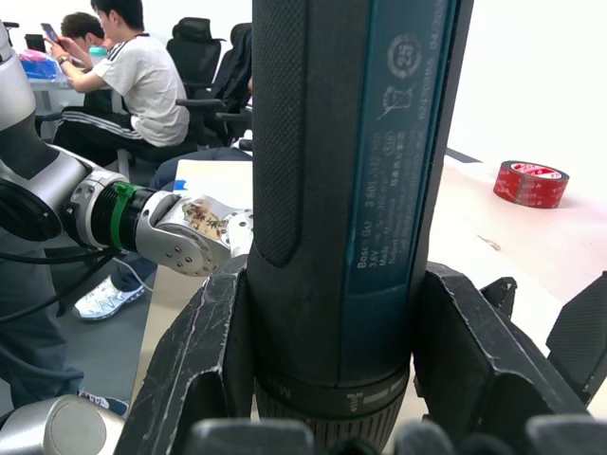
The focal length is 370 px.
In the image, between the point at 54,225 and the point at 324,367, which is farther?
the point at 54,225

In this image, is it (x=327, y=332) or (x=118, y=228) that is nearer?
(x=327, y=332)

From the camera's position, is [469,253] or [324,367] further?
[469,253]

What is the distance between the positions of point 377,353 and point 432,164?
3.7 centimetres

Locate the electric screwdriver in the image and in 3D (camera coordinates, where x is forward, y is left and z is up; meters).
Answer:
(352,190), at (0.058, -0.007, 0.005)

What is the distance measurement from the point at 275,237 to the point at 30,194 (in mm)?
283

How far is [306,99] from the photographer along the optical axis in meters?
0.057

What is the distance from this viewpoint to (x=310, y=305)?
0.066m

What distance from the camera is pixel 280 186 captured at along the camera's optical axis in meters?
0.062

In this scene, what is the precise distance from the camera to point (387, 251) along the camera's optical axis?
2.53 inches

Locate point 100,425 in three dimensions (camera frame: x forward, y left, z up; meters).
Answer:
(0.357, 0.201, -0.196)

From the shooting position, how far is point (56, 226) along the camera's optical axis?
0.944ft

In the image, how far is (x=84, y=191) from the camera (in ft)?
0.951

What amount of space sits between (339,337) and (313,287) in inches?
0.45

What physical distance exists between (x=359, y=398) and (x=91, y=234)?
286 millimetres

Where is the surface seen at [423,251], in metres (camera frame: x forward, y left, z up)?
(0.070, -0.022, -0.005)

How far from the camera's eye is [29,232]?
0.287m

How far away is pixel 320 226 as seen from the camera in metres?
0.061
